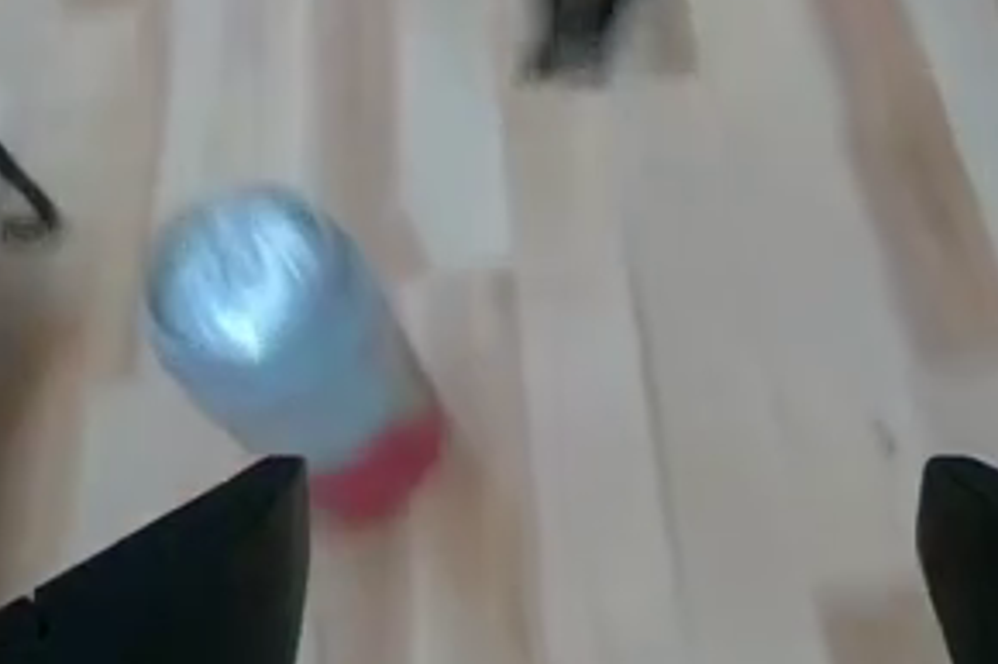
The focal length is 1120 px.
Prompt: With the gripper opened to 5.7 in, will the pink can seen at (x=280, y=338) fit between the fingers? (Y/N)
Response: Y

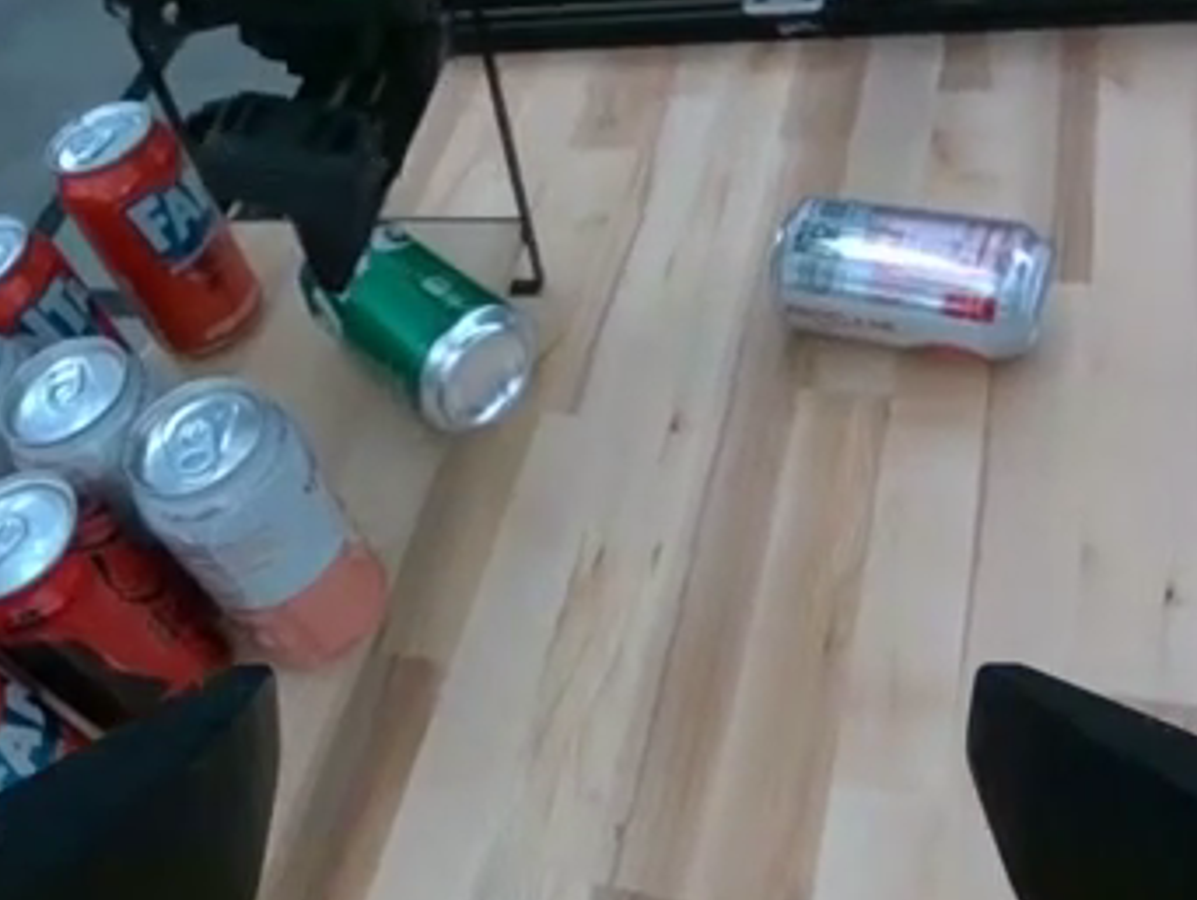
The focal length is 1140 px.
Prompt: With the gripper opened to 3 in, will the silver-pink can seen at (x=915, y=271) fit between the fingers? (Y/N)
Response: Y

